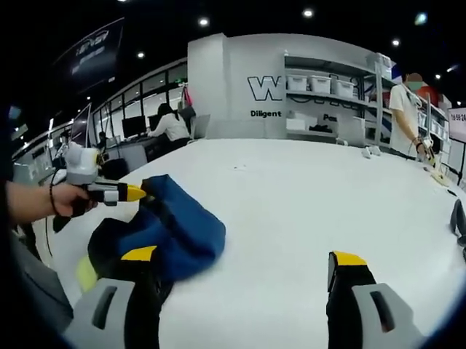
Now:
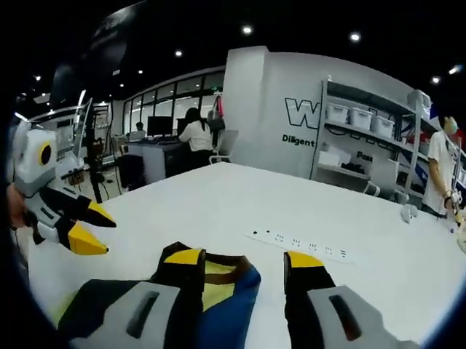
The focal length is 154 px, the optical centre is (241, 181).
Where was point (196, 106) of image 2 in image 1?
[164, 101]
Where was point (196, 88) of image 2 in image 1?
[161, 84]
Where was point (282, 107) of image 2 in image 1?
[246, 86]
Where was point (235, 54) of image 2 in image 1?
[194, 45]
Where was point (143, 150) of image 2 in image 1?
[123, 152]
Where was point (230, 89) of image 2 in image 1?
[194, 78]
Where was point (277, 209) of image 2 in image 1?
[249, 156]
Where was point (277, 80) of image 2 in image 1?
[238, 62]
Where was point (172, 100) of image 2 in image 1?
[139, 101]
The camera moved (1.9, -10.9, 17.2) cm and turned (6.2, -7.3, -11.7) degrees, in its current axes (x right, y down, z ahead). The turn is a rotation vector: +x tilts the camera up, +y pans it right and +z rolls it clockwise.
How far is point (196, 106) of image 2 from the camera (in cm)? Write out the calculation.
In image 1: (164, 101)
Lens distortion: too large to triangulate
Estimated depth ≈ 341.8 cm
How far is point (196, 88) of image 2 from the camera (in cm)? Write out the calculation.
In image 1: (161, 84)
Lens distortion: too large to triangulate
Estimated depth ≈ 327.9 cm
